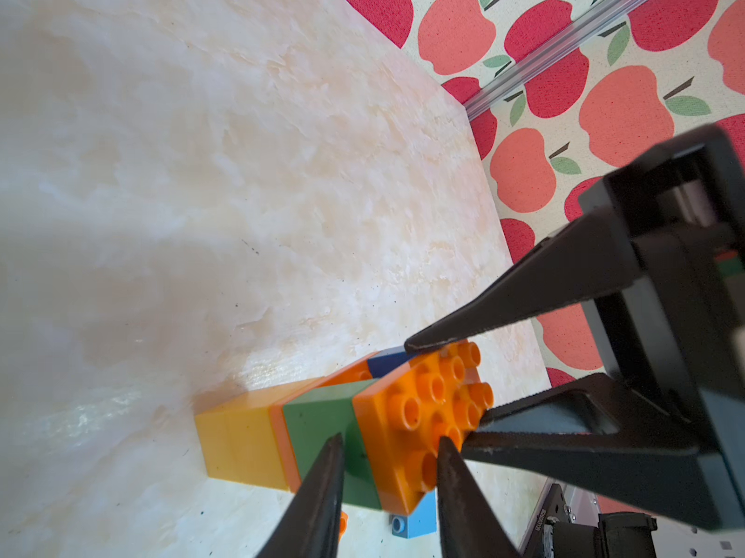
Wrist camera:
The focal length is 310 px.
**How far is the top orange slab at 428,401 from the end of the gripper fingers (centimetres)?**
1.8

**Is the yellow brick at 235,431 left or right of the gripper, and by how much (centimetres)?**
left by 7.0

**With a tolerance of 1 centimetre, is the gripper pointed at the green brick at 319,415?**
no

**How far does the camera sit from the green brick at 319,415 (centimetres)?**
10.2

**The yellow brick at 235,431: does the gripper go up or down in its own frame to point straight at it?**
down

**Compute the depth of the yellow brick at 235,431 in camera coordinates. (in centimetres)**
14.1

